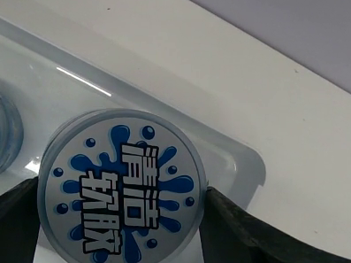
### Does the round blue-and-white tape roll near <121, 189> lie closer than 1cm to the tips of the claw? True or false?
false

